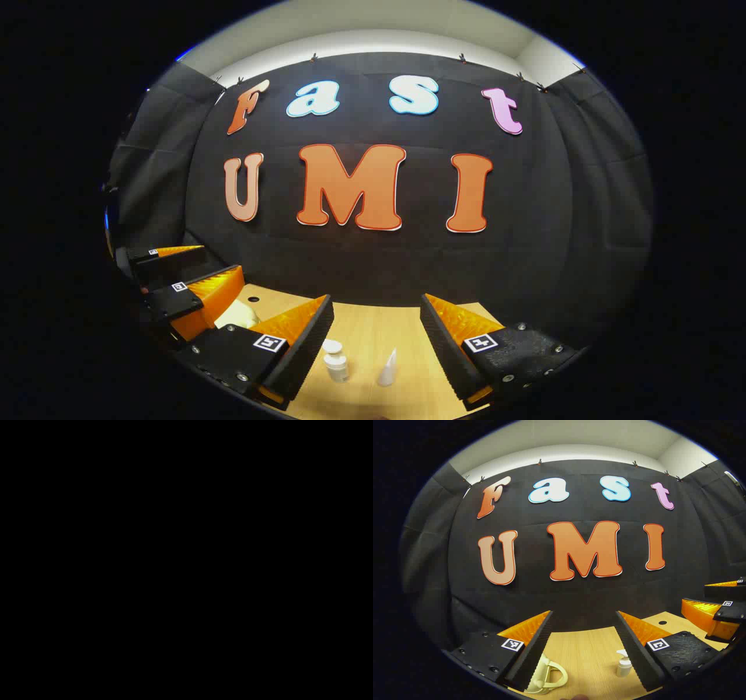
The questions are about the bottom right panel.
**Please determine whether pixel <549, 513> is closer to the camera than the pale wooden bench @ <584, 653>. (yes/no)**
no

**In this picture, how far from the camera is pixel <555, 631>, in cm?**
~65.7 centimetres

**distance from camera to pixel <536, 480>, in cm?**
~66.8 centimetres

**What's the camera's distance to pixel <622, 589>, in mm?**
~603 millimetres

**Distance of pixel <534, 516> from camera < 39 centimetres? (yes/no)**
no

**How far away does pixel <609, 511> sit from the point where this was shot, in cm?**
~61.2 centimetres

